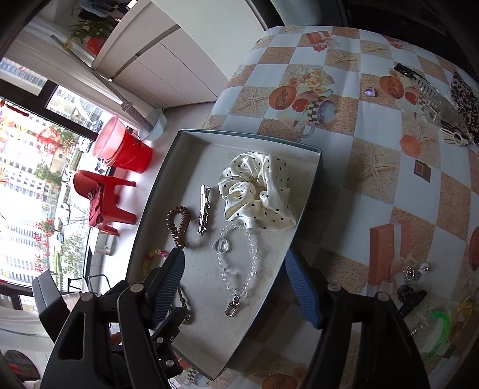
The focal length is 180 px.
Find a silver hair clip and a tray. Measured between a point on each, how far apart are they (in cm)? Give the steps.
Silver hair clip: pixel (205, 189), depth ≈ 23.5 cm
Tray: pixel (198, 156), depth ≈ 27.3 cm
Difference in the image plane ≈ 5.8 cm
Depth difference = 27.3 − 23.5 = 3.8 cm
Distance = √(difference in the image plane² + depth difference²) = √(5.8² + 3.8²) = 6.9 cm
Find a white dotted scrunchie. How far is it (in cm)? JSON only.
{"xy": [268, 211], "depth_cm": 16.7}
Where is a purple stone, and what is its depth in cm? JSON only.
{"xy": [370, 92], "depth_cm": 16.4}
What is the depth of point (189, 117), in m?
1.260
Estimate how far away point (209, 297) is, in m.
0.211
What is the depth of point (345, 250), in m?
0.155
